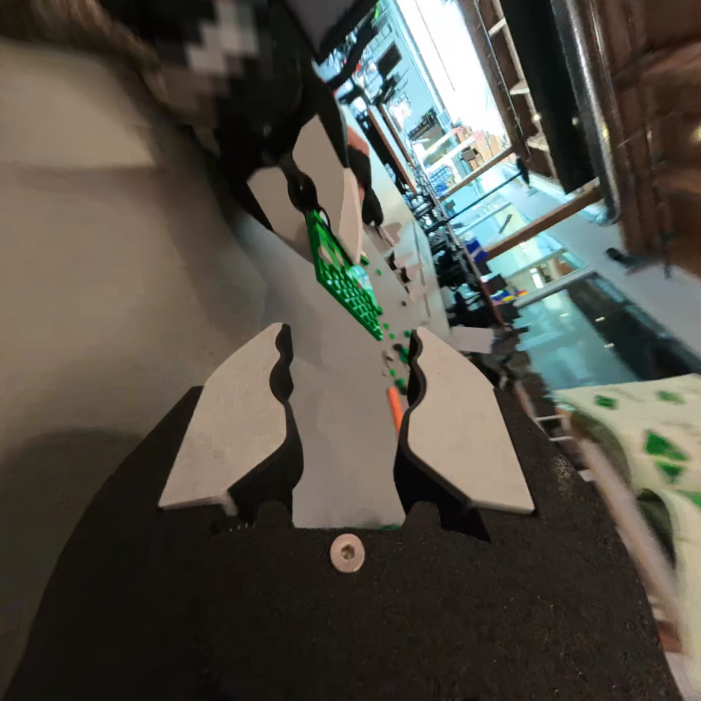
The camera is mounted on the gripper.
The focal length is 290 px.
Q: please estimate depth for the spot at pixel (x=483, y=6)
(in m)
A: 4.78
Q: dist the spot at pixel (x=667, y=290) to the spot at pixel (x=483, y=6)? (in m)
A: 5.29
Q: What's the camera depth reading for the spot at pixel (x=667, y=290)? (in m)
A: 4.03
